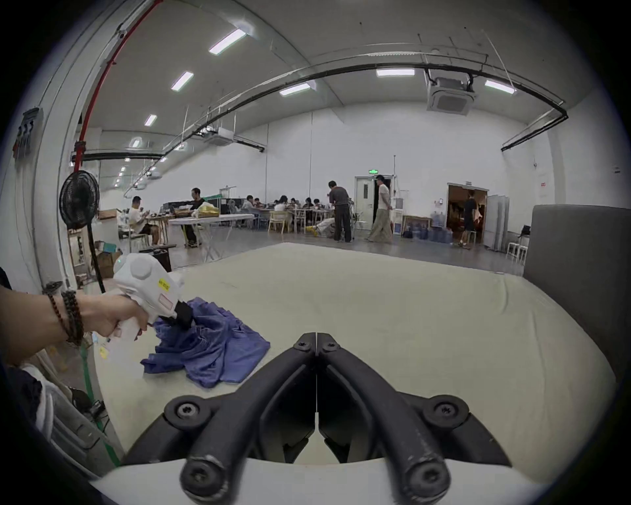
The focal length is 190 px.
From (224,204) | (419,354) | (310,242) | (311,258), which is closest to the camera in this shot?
(419,354)

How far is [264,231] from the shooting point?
6.038 m

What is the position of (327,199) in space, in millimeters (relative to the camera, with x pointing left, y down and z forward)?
(-510, -2161, 7329)

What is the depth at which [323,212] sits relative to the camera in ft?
17.762

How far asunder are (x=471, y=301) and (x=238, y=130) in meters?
11.467

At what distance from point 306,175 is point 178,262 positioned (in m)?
6.363

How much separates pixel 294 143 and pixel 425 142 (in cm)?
547.6

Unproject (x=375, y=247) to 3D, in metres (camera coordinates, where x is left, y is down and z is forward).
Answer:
(-1.384, -0.112, 4.142)

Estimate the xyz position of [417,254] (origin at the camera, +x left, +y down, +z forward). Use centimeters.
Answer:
(-221.4, 4.4, 364.0)

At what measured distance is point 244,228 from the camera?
6.779 metres

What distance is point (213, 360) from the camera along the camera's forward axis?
0.972 ft

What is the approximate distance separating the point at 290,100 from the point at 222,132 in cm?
308.4

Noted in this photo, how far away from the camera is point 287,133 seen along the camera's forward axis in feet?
24.465

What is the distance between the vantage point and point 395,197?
6147mm

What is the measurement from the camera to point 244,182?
9.087 meters

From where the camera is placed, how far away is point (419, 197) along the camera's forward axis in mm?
5776

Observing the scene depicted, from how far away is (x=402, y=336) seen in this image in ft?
1.359

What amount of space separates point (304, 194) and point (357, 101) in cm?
455.0

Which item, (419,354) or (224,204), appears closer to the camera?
(419,354)

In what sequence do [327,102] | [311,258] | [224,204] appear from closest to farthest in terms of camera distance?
[311,258]
[327,102]
[224,204]

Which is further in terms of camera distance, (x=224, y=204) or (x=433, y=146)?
(x=224, y=204)

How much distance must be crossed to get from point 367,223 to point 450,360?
6909mm

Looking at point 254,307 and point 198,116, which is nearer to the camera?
point 254,307
